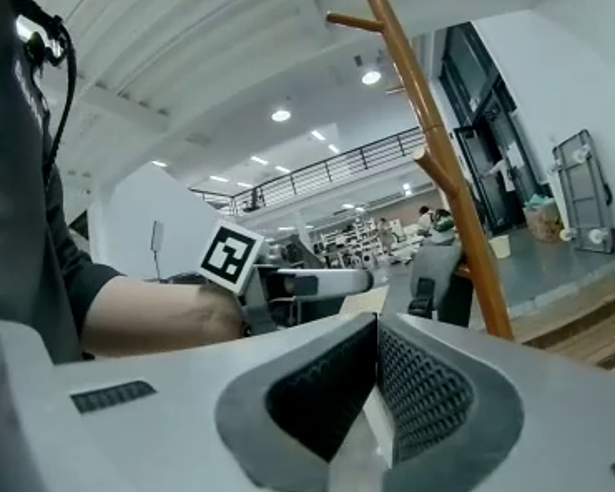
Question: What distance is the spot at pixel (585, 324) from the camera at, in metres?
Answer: About 0.937 metres.

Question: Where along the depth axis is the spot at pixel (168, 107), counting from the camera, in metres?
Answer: About 2.336 metres.

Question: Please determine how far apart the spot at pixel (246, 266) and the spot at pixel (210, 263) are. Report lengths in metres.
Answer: About 0.044 metres.

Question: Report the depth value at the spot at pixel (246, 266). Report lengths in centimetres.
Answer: About 26.8 centimetres.

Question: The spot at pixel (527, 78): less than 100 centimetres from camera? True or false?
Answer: False.

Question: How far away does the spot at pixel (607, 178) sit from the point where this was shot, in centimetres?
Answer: About 105.1 centimetres.

